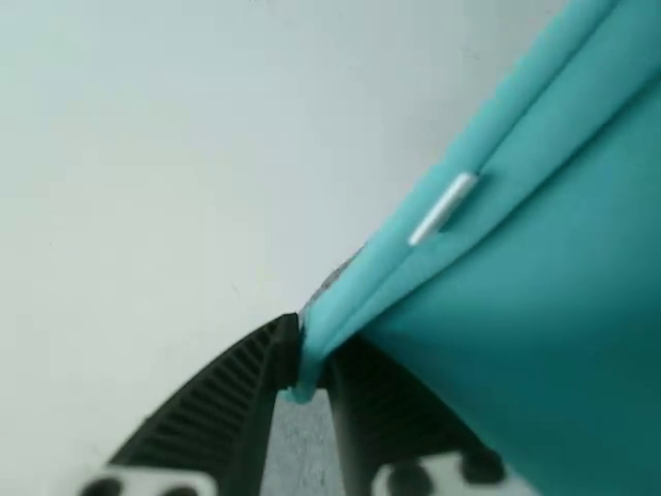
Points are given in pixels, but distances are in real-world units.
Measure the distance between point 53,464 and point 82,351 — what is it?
105 mm

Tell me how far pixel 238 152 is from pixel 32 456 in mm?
285

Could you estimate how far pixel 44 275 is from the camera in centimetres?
31.1

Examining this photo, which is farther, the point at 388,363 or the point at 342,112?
the point at 342,112

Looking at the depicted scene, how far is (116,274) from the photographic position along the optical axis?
32.2 centimetres

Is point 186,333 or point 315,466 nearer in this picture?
point 315,466

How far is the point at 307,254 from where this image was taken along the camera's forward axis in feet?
1.146

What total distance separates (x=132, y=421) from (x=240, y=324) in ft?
0.373

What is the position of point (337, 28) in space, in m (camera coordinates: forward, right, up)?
(0.296, 0.005, 0.139)

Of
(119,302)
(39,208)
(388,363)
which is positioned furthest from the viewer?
(119,302)

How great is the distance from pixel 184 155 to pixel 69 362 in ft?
0.574

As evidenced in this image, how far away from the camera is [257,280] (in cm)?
35.2

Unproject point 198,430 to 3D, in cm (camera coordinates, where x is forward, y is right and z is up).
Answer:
(8.9, -2.5, -3.4)

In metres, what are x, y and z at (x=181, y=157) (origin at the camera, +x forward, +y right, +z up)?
(0.305, -0.096, 0.059)

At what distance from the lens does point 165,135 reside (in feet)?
0.978

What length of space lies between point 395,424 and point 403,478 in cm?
1.7

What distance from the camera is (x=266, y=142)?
31.5cm

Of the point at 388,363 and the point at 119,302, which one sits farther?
the point at 119,302

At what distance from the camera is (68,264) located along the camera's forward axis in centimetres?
31.1

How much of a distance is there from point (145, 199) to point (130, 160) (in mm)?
27

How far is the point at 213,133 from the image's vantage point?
30.5 centimetres

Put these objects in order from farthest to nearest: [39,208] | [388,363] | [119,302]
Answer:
[119,302]
[39,208]
[388,363]

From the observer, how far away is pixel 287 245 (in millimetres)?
347
